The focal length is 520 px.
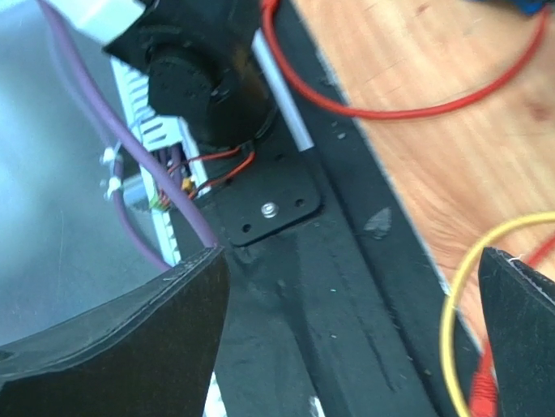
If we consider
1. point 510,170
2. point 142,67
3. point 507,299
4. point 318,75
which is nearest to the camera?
point 507,299

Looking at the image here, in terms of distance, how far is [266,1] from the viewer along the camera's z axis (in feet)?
1.546

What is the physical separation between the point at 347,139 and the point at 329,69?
68mm

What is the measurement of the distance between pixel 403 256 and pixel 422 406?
0.095 metres

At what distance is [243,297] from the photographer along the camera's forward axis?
353mm

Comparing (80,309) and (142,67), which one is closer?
(142,67)

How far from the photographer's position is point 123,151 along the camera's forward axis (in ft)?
1.421

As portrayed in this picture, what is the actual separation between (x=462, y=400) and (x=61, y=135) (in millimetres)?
375

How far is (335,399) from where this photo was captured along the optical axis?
310mm

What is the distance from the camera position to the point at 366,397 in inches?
12.06

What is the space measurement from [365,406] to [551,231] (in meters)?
0.159

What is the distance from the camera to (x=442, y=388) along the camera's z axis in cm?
29.9

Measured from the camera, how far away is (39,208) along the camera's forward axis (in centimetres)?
43.9

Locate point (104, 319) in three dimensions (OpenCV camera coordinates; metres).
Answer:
(-0.030, 0.020, 0.100)

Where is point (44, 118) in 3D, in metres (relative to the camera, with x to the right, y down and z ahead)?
(-0.197, -0.077, 0.480)

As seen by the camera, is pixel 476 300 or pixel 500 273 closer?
pixel 500 273

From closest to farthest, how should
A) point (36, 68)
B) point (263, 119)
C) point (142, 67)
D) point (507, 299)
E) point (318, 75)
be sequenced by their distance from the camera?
1. point (507, 299)
2. point (142, 67)
3. point (263, 119)
4. point (318, 75)
5. point (36, 68)

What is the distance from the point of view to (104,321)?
97mm

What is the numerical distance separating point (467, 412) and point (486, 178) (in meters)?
0.150

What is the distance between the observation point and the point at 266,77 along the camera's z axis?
42.9 centimetres

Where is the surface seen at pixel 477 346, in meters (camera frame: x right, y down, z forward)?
(0.120, 0.083, 0.300)

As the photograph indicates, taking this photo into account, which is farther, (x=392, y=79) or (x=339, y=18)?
(x=339, y=18)

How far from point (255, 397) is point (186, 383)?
0.219 meters
